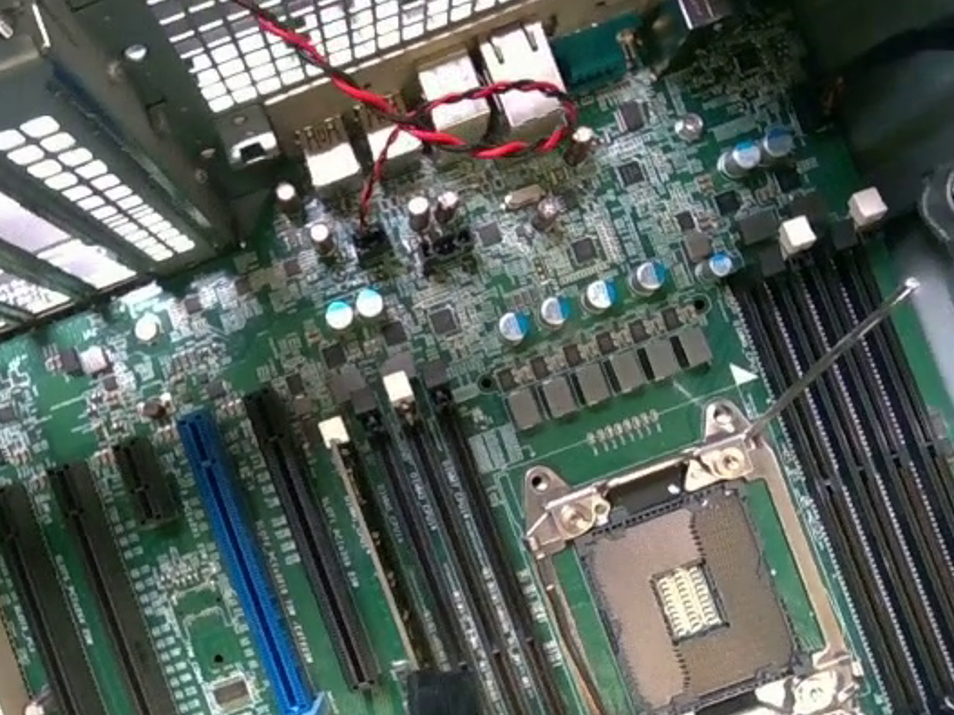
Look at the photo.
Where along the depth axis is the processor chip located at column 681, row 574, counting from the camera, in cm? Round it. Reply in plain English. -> Along the camera's viewing axis, the processor chip located at column 681, row 574 is 21 cm out.
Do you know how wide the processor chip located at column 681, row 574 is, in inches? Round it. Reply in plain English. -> Edge to edge, the processor chip located at column 681, row 574 spans 2 in.
